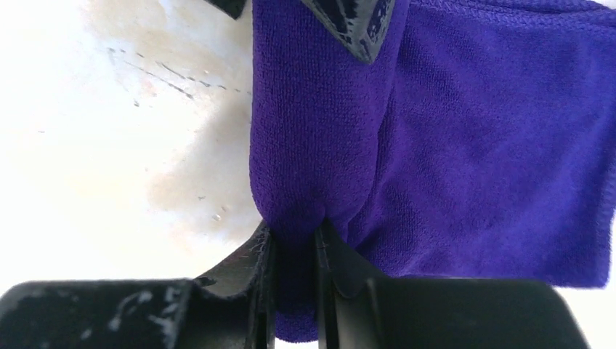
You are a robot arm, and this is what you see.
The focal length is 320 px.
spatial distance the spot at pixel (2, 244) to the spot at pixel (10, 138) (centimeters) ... 5
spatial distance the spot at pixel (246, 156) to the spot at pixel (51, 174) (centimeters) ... 8
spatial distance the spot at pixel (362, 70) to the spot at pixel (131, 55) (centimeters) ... 9
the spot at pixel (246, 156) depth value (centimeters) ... 14
